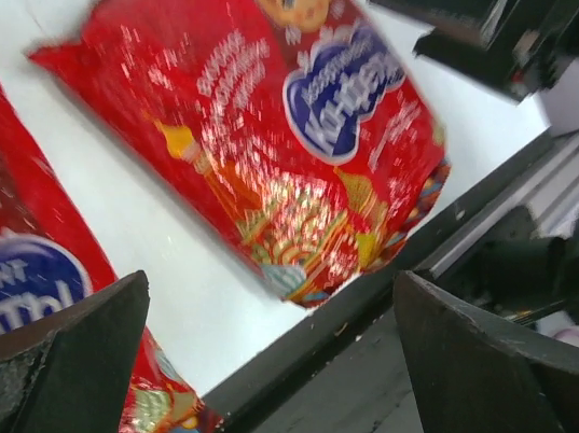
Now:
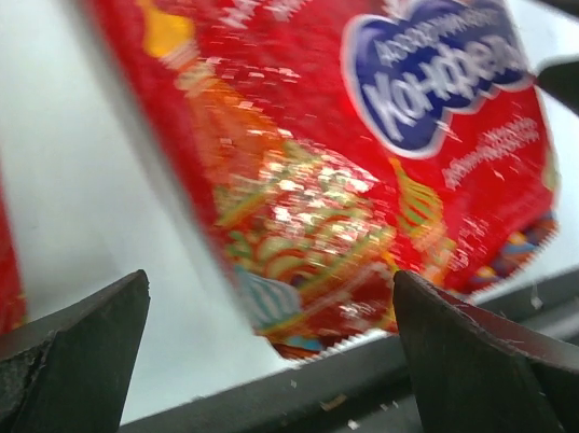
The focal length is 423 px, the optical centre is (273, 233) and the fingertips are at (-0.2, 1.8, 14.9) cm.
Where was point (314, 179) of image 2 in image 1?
[292, 197]
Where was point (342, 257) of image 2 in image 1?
[322, 239]
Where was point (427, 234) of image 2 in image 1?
[368, 205]
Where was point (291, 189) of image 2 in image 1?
[281, 208]
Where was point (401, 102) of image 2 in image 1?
[328, 127]
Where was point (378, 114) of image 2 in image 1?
[316, 141]
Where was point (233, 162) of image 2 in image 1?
[242, 203]
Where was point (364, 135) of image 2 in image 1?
[312, 158]
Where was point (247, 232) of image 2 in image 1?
[263, 242]
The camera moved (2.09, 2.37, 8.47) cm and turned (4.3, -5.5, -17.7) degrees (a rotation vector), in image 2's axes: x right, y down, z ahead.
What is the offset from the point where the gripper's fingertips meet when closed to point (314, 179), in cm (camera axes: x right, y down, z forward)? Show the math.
In image 1: (292, 197)
Lens distortion: small
Without the rotation = (292, 197) rotated by (-4.3, 5.5, 17.7) degrees = (338, 242)
Disparity in y = 242 - 179 = 63 px
Pixels from centre = 242 - 233 = 9 px
Depth = (focal length * move down - pixels from centre * move ahead) / disparity = (423 * 2.37 - 9 * 8.47) / 63 = (1002.51 - 76.23) / 63 = 926.28 / 63 = 14.7 cm
Right of the camera = (x - centre x) * depth / focal length = (314 - 273) * 14.7 / 423 = 1.4 cm
Down from the camera = (y - centre y) * depth / focal length = (179 - 233) * 14.7 / 423 = -1.9 cm
Offset = (right, down, depth) - fingertips = (1.4, -1.9, 14.7) - (-0.2, 1.8, 14.9) = (1.6, -3.7, -0.2) cm
Between the fingers? no
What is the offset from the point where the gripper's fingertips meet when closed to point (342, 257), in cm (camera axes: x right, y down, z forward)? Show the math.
In image 1: (322, 239)
Lens distortion: small
Without the rotation = (322, 239) rotated by (-4.3, 5.5, 17.7) degrees = (354, 292)
Disparity in y = 292 - 257 = 35 px
Pixels from centre = 292 - 233 = 59 px
Depth = (focal length * move down - pixels from centre * move ahead) / disparity = (423 * 2.37 - 59 * 8.47) / 35 = (1002.51 - 499.73) / 35 = 502.78 / 35 = 14.4 cm
Right of the camera = (x - centre x) * depth / focal length = (342 - 273) * 14.4 / 423 = 2.3 cm
Down from the camera = (y - centre y) * depth / focal length = (257 - 233) * 14.4 / 423 = 0.8 cm
Offset = (right, down, depth) - fingertips = (2.3, 0.8, 14.4) - (-0.2, 1.8, 14.9) = (2.5, -1.0, -0.5) cm
Between the fingers? maybe
